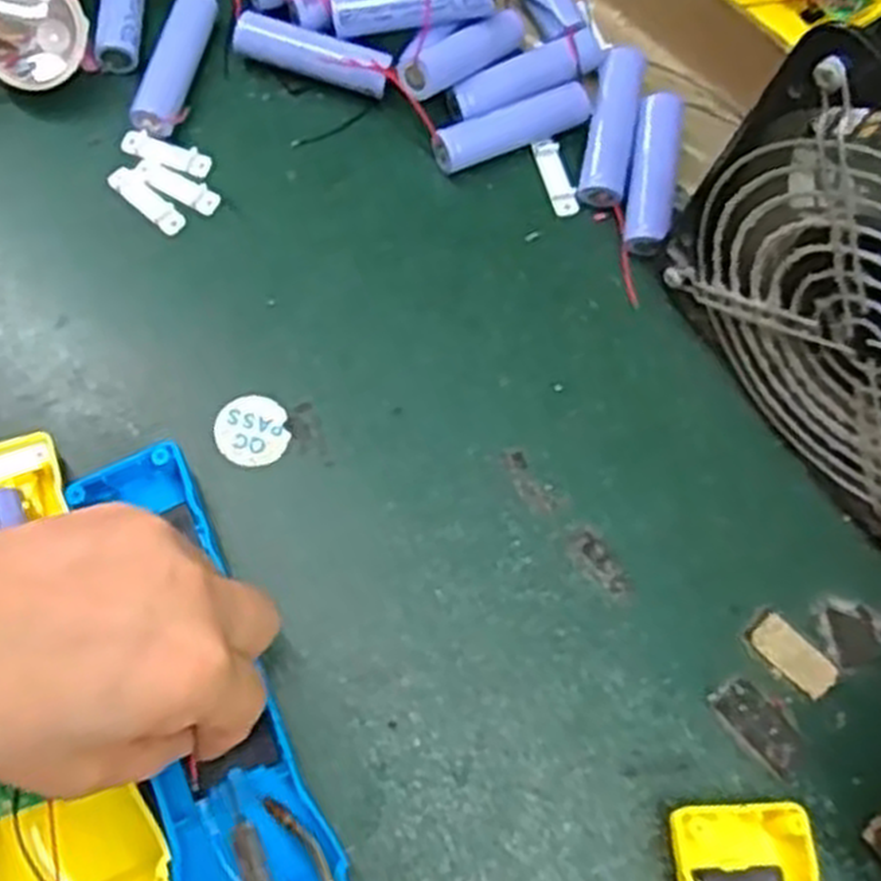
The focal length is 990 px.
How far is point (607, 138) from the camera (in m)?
0.40
